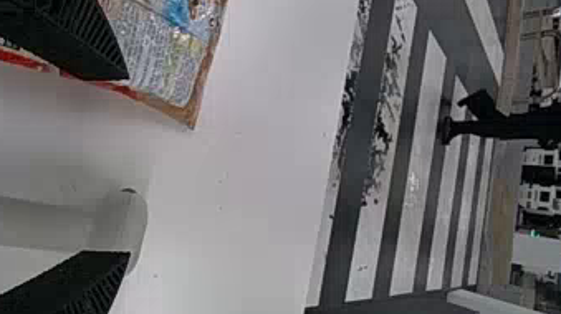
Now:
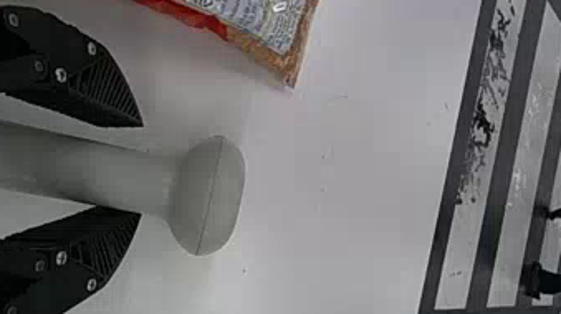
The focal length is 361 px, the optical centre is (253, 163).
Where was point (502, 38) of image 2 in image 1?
[395, 60]
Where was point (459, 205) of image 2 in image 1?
[364, 207]
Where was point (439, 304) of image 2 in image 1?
[349, 297]
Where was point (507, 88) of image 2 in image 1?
[401, 103]
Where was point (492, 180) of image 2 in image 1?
[391, 184]
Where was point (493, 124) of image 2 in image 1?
[391, 135]
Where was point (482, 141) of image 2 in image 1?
[382, 149]
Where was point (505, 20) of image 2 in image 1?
[397, 45]
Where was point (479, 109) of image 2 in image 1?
[378, 122]
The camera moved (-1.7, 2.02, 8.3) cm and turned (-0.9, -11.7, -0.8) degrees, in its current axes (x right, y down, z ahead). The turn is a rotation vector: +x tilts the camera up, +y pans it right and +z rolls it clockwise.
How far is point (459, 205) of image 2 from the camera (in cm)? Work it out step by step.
In image 1: (364, 207)
Lens distortion: small
With the camera's turn undone = (364, 207) rotated by (0.9, 11.7, 0.8) degrees = (450, 207)
Shift in x = 450 - 459 = -9 px, too small to triangulate
Depth ≈ 208.0 cm
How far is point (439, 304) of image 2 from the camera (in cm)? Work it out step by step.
In image 1: (349, 297)
Lens distortion: small
With the camera's turn undone = (349, 297) rotated by (0.9, 11.7, 0.8) degrees = (431, 303)
Shift in x = 431 - 439 = -8 px, too small to triangulate
Depth ≈ 205.6 cm
